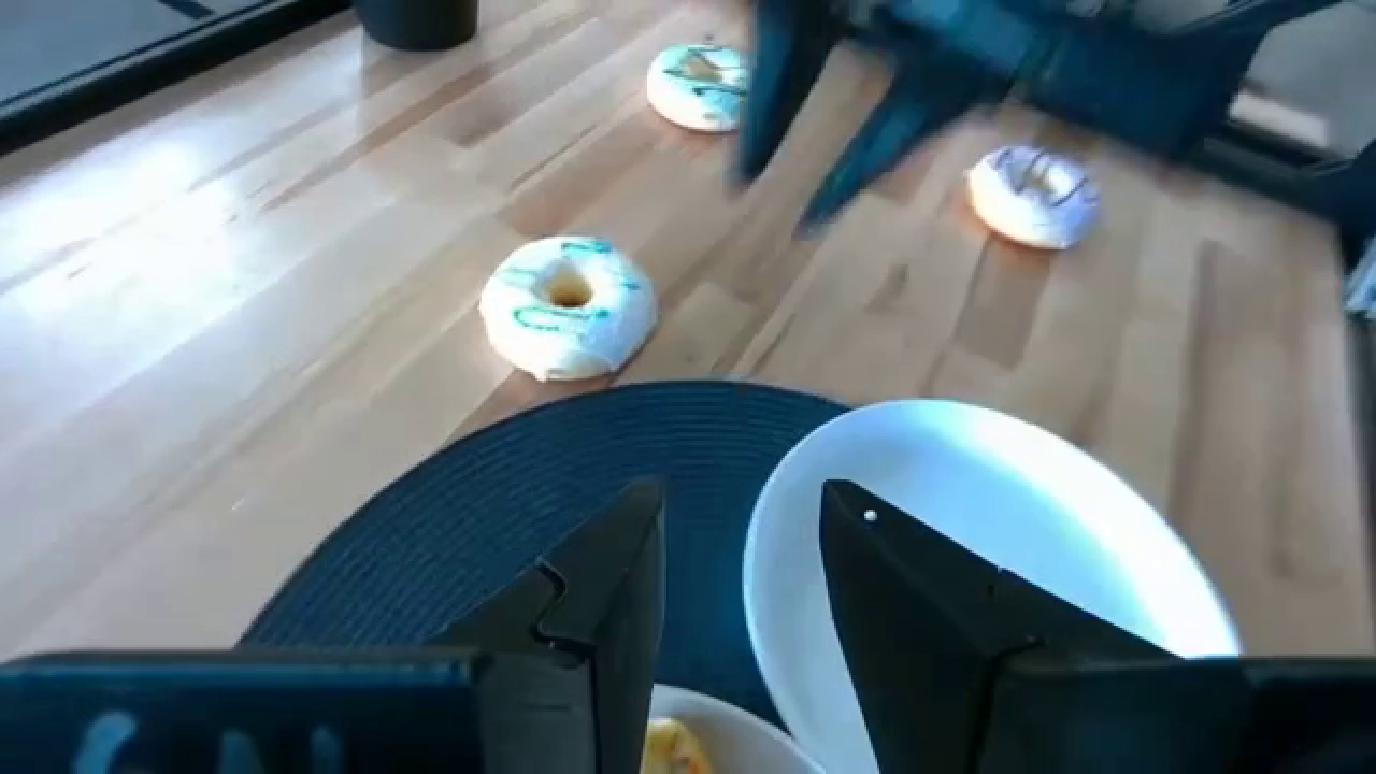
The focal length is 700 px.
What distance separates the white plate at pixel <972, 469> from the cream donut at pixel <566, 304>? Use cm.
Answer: around 21.9 centimetres
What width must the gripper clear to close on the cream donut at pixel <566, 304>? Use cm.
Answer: around 8.0 centimetres
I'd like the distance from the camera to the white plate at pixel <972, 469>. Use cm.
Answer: around 33.6 centimetres
